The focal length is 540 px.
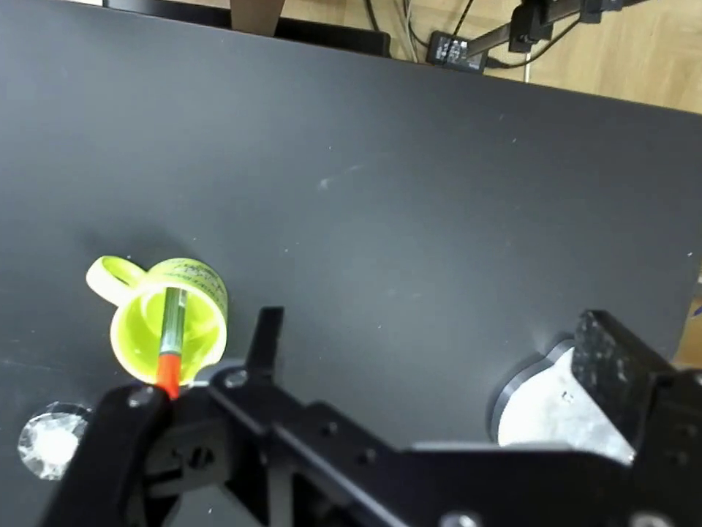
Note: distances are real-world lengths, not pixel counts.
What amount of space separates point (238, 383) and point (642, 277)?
588 mm

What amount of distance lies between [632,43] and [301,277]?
1229 millimetres

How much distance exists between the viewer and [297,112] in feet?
1.59

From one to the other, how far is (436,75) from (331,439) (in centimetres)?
46.5

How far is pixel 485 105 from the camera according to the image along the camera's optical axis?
51.5 cm

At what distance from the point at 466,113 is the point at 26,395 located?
1.620ft

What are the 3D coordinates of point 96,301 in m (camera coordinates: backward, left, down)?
(-0.488, 0.236, 0.035)

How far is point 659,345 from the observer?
0.62 m

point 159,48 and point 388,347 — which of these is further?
point 388,347

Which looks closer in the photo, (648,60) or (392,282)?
(392,282)

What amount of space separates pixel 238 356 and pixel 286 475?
1.468 feet

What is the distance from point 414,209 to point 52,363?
1.223 ft

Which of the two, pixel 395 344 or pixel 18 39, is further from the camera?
pixel 395 344

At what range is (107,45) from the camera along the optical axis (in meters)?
0.44

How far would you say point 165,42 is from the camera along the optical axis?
17.72 inches

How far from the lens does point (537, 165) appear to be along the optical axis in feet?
1.77

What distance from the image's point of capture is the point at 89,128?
454 millimetres

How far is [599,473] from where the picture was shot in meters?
0.09

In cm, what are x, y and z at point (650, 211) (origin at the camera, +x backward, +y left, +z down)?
(-57.5, -31.4, -5.5)

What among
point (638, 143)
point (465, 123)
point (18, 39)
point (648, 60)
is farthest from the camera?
point (648, 60)

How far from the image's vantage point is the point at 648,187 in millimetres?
567

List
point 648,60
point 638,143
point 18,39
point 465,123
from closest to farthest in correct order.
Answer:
point 18,39 → point 465,123 → point 638,143 → point 648,60

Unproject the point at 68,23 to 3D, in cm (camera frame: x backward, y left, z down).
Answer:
(-43.3, 23.2, -19.7)
